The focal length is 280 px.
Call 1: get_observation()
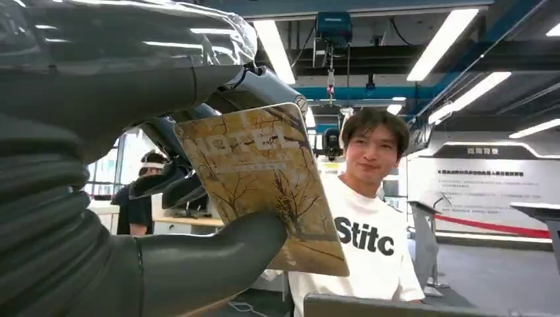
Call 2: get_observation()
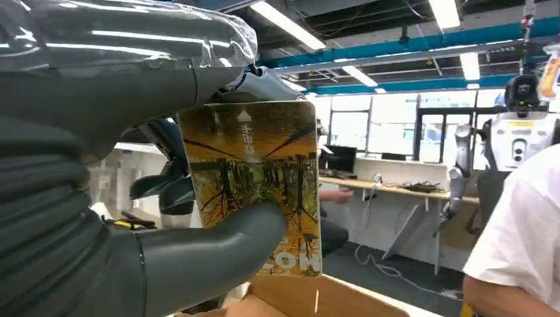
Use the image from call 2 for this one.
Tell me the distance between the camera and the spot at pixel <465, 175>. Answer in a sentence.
The depth is 1.68 m.
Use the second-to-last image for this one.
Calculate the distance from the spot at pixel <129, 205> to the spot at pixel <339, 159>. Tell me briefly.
Looks like 1.34 m.
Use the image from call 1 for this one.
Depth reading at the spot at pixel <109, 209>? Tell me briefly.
Close to 0.58 m.
